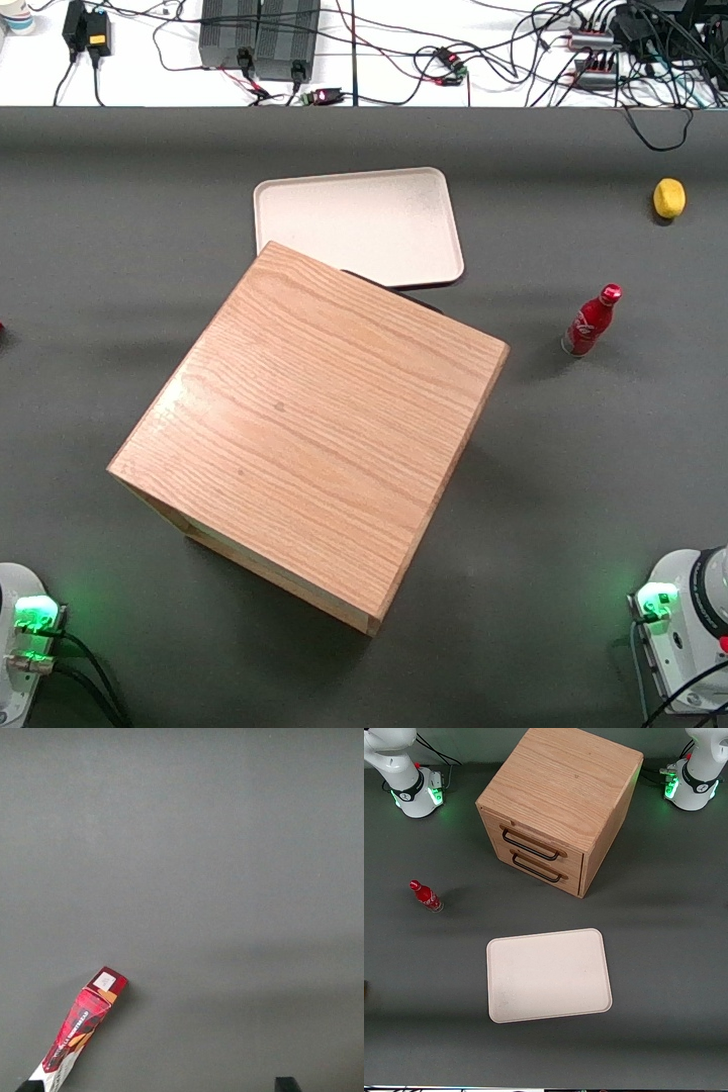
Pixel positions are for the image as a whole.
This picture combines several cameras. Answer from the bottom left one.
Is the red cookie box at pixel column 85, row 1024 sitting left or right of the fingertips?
left
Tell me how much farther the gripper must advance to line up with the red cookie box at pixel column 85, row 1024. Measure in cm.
30.9
